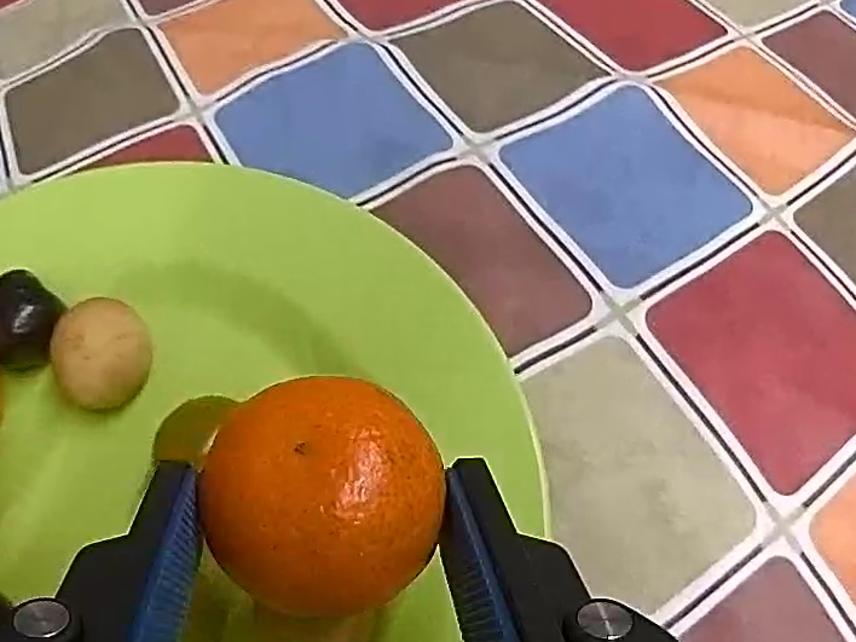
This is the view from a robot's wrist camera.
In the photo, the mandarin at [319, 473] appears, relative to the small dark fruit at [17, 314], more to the right.
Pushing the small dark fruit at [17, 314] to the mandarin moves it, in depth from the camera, closer
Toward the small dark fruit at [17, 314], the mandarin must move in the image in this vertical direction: up.
